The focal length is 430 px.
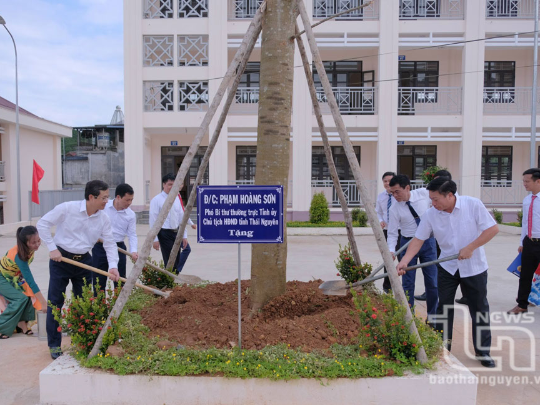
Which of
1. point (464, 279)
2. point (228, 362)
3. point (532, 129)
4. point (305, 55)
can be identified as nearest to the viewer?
point (228, 362)

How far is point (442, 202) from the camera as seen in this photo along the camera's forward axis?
3.76 meters

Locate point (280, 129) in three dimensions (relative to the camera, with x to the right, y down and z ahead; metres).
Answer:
(0.11, -0.76, 4.42)

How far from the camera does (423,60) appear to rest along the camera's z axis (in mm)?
17493

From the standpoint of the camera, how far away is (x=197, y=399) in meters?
3.14

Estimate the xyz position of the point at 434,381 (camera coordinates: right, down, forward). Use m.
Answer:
(1.19, 1.30, 3.10)

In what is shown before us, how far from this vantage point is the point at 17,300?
4832 mm

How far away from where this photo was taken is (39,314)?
15.0ft

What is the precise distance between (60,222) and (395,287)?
3186 millimetres

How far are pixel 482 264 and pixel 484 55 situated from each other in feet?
54.4

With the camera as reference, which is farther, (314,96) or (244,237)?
(314,96)

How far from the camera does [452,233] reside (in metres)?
3.88

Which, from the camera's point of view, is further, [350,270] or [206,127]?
[350,270]

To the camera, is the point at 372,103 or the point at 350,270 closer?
the point at 350,270

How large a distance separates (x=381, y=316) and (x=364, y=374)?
55cm

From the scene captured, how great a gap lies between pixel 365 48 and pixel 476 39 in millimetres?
3973

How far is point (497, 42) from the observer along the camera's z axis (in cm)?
1571

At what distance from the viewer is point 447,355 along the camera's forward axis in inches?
140

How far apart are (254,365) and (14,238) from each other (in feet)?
44.5

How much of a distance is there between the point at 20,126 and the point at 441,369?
65.3ft

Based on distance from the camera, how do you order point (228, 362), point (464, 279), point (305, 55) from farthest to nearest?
point (305, 55) → point (464, 279) → point (228, 362)

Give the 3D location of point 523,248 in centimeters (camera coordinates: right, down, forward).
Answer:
(321, 58, 540)

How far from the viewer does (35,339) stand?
187 inches
